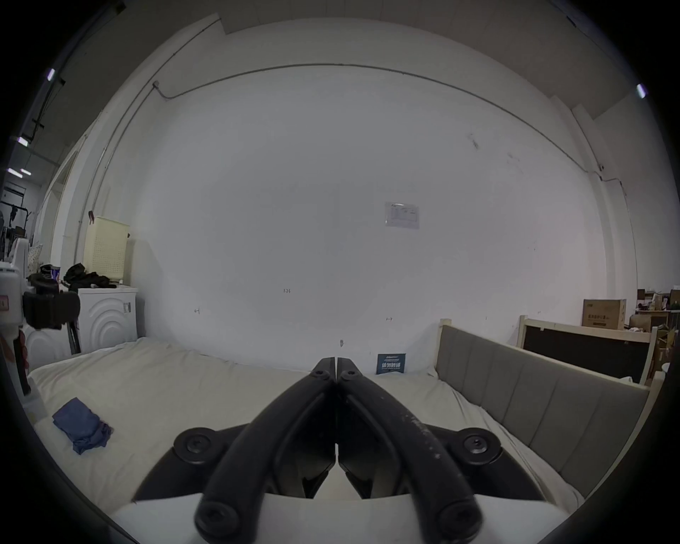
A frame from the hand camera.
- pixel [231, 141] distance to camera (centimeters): 119.6
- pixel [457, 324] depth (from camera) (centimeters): 114.8
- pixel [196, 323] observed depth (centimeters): 111.2
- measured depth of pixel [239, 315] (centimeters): 112.5
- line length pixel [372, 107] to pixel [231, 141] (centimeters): 114.2
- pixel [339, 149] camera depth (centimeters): 120.3
